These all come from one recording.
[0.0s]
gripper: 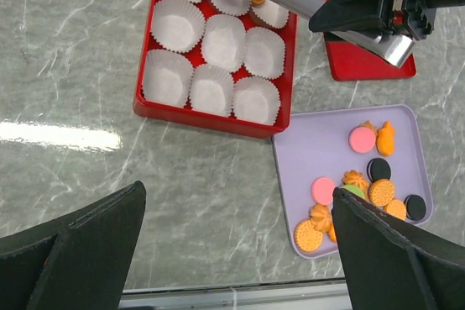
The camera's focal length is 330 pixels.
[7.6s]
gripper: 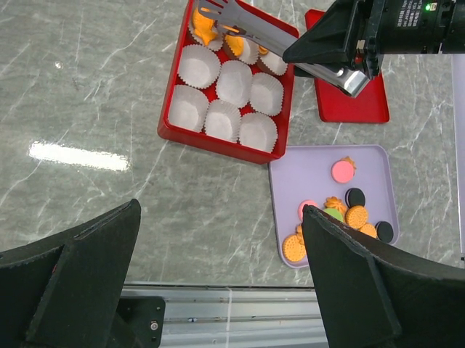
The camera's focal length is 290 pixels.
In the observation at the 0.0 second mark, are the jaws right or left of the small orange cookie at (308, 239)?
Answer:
left
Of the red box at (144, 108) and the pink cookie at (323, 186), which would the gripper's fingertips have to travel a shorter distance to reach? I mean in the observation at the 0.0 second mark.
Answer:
red box
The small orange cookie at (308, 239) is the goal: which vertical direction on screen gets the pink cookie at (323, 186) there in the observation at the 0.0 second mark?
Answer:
down
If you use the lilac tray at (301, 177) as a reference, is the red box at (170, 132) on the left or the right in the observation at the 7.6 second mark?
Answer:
left
